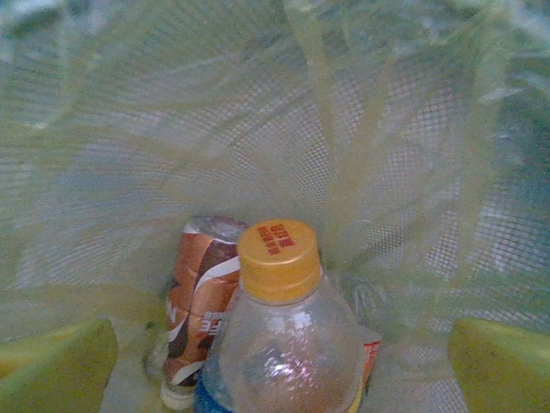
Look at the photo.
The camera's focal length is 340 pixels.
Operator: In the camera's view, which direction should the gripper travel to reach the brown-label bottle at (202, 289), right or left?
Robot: left
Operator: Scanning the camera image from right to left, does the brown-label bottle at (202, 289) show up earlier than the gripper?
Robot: no
